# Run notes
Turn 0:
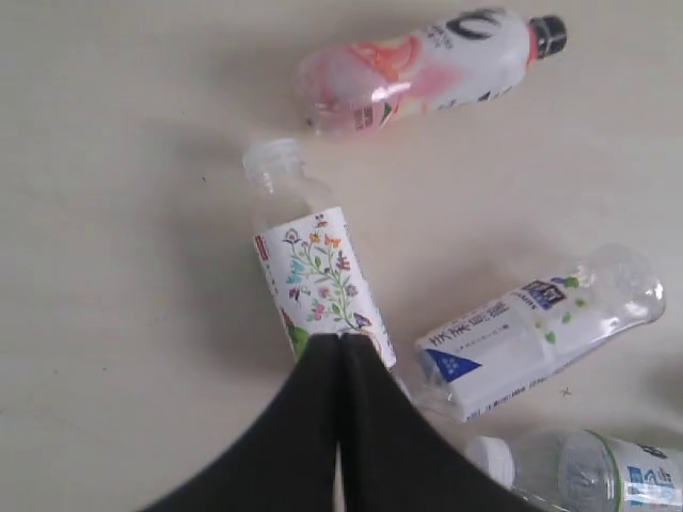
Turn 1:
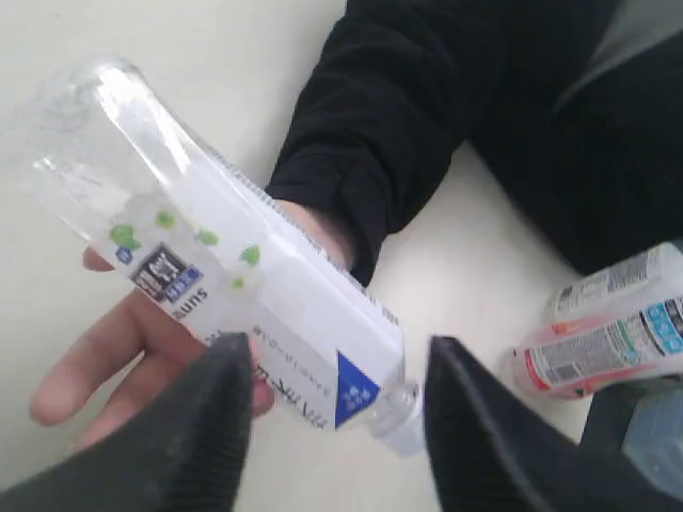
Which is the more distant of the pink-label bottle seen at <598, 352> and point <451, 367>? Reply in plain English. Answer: Of the pink-label bottle seen at <598, 352> and point <451, 367>, the more distant from the viewpoint is the pink-label bottle seen at <598, 352>.
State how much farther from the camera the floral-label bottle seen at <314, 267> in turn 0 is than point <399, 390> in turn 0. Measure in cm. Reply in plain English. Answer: With point <399, 390> in turn 0 set to zero depth, the floral-label bottle seen at <314, 267> in turn 0 sits at 24.2 cm.
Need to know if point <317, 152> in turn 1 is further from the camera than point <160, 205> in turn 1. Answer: yes
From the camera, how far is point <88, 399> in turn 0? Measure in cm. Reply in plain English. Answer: The depth of point <88, 399> in turn 0 is 36.2 cm.
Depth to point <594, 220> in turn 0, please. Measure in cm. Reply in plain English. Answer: Point <594, 220> in turn 0 lies at roughly 43.9 cm from the camera.
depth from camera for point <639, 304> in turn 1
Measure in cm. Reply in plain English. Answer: Along the camera's viewing axis, point <639, 304> in turn 1 is 39.3 cm out.
